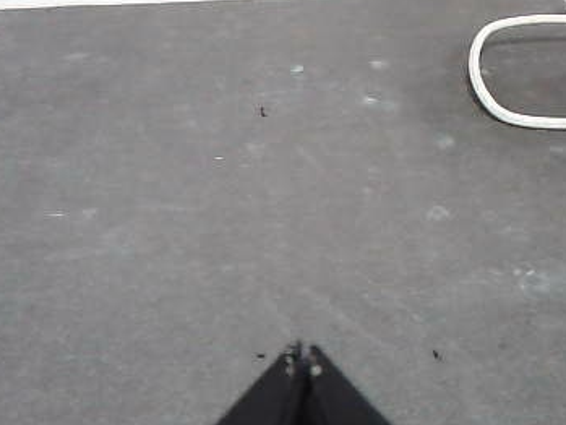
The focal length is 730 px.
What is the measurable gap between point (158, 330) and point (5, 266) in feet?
0.324

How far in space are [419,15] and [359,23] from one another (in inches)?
2.34

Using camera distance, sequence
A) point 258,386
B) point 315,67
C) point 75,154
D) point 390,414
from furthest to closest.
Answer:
1. point 315,67
2. point 75,154
3. point 390,414
4. point 258,386

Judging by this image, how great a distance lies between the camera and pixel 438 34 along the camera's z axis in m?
0.641

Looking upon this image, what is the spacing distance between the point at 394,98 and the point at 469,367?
27.5 centimetres

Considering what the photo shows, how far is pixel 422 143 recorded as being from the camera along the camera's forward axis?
0.467 meters

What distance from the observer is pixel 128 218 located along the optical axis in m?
0.405

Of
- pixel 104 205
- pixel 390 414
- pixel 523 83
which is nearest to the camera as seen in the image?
pixel 390 414

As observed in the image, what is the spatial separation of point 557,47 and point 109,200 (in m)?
0.389

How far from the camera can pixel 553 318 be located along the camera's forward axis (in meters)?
0.319

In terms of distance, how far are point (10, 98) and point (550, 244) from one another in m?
0.400

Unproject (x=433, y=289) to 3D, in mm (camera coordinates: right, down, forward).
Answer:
(70, 36, 341)

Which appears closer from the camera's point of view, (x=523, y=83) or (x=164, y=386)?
(x=164, y=386)

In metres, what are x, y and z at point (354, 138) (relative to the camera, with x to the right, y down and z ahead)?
(0.046, -0.048, 0.478)

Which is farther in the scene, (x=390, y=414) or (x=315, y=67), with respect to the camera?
(x=315, y=67)

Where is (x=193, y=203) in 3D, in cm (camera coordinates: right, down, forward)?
(-5.0, -0.5, 41.6)

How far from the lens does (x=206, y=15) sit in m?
0.714

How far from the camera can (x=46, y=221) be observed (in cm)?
40.7

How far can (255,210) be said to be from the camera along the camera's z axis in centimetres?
40.8

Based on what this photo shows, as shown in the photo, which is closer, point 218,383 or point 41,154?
point 218,383

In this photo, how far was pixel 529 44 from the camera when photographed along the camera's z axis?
0.606 m

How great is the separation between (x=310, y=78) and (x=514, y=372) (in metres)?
0.331

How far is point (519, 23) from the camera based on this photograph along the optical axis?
61.9 cm
